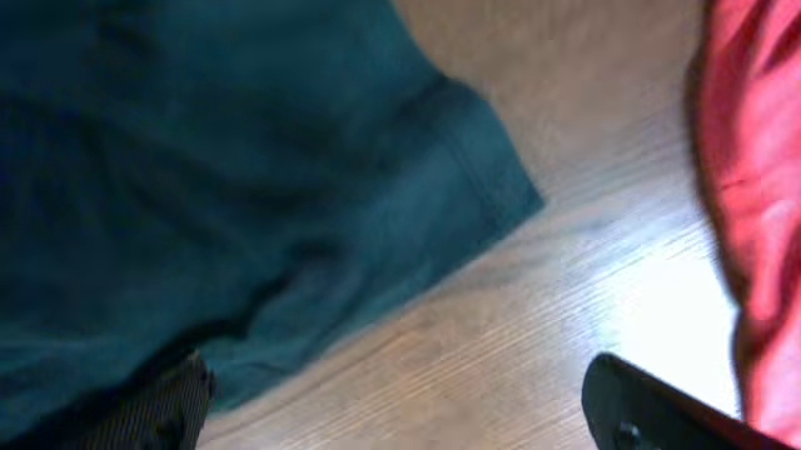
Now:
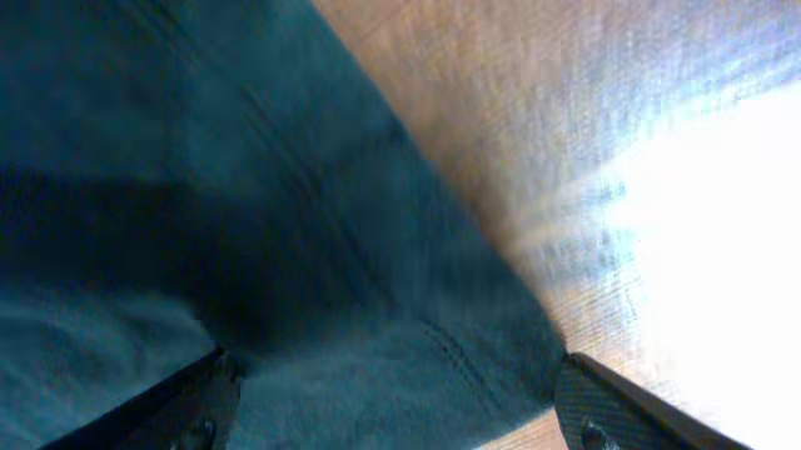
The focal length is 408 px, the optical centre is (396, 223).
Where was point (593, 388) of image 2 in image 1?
on the gripper
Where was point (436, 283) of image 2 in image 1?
[431, 281]
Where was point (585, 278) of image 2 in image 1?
[502, 284]
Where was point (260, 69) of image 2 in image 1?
[365, 172]
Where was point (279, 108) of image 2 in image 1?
[370, 190]
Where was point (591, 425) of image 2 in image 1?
on the gripper
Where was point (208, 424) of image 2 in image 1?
on the gripper
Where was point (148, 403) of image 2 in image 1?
on the gripper
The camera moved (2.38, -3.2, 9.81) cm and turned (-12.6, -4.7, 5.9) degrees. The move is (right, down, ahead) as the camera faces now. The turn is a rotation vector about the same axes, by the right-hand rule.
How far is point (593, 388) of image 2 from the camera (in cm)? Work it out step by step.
Same point in image 1: it moves with the camera, so can't triangulate
Depth by eye ~ 7.8 cm
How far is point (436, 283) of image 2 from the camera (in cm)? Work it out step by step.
Same point in image 1: (431, 281)
Lens distortion: small
Corrected for the turn = (431, 281) rotated by (12.6, 4.7, -5.9) degrees = (466, 185)
Disparity in y = 185 - 283 = -98 px
Pixels from centre = 185 - 223 = -38 px
Depth = (focal length * move down - pixels from centre * move ahead) / disparity = (408 * (-3.2) - (-38) * 9.81) / (-98) = (-1305.6 - (-372.78)) / (-98) = -932.82 / (-98) = 9.5 cm
